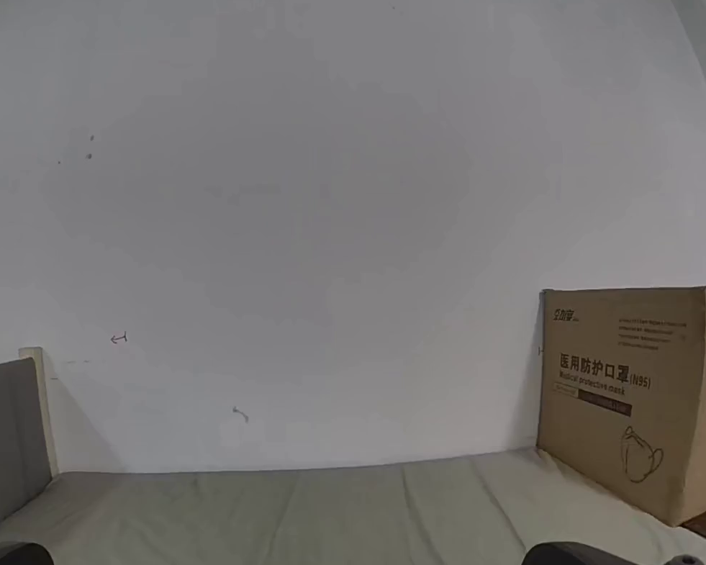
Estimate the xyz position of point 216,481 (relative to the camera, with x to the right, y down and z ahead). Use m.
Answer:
(-0.342, 0.508, 0.919)

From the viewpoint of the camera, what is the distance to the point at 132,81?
3.408 feet

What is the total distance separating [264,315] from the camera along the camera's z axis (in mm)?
1063

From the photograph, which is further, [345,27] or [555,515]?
[345,27]

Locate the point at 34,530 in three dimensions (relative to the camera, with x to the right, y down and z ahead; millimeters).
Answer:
(-660, 503, 562)

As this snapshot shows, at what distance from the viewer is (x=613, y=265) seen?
1.280m

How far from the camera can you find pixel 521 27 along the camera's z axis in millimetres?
1277

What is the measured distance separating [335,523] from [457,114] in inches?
46.03

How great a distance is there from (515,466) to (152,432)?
1.024 meters

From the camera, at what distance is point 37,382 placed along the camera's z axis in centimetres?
88.0

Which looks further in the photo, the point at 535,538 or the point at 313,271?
the point at 313,271

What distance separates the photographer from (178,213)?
3.412 feet

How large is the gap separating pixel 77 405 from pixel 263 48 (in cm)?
119.5

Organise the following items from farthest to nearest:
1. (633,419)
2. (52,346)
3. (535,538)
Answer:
(52,346)
(633,419)
(535,538)

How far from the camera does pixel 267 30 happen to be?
1.125 meters

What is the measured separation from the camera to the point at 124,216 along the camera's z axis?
1.010m

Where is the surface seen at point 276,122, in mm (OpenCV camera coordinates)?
(-200, -459, 1107)

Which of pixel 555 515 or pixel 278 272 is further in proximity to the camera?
pixel 278 272

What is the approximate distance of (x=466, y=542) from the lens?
64.6 cm

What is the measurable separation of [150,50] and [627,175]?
1659mm

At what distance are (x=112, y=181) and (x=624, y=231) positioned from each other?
1.667 metres

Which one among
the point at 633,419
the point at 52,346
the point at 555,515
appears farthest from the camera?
the point at 52,346

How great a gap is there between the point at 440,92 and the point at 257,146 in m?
0.588
